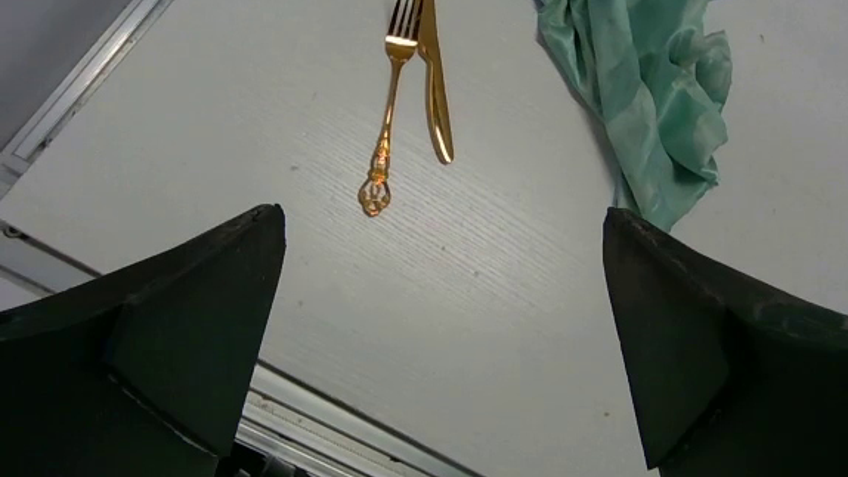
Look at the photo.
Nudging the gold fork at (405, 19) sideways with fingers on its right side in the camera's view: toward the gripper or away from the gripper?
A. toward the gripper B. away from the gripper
B

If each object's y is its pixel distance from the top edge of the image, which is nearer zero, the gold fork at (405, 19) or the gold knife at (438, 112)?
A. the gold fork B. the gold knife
A

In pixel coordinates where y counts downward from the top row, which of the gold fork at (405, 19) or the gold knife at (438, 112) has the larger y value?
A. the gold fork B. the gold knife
B

